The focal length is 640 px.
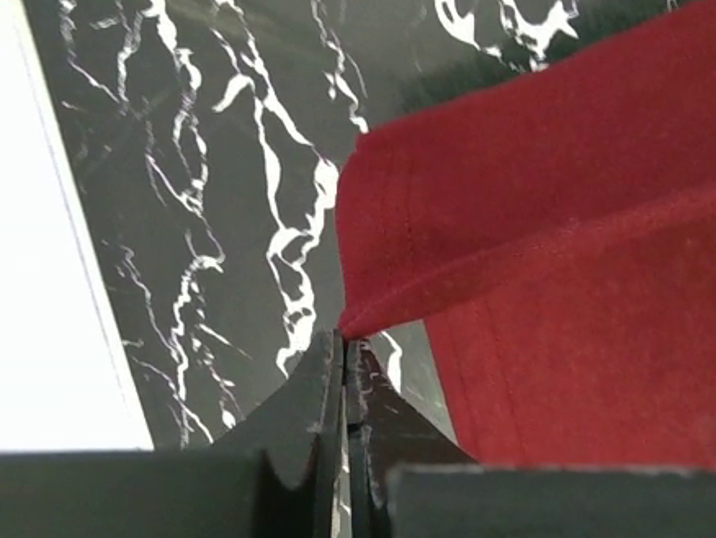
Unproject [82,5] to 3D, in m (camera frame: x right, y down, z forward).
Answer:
(-0.141, -0.134, 0.322)

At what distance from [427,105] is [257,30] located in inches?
3.47

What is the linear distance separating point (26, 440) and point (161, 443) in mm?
67

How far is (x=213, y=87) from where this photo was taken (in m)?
0.302

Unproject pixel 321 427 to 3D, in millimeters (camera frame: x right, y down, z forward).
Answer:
(-5, 23, 91)

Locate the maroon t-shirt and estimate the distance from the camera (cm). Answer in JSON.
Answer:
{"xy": [648, 198], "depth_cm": 19.6}

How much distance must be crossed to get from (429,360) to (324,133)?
0.365ft

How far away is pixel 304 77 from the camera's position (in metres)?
0.285

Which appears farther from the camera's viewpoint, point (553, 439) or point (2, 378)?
point (2, 378)

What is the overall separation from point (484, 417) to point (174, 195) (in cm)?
18.3

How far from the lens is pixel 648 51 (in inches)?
8.06

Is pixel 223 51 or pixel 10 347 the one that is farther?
pixel 10 347

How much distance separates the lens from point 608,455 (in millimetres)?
240

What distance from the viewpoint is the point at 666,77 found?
20.1 centimetres

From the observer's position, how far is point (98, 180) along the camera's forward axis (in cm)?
33.3

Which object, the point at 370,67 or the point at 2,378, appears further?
the point at 2,378

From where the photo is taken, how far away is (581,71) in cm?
21.1

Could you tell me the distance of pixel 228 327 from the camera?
12.50 inches
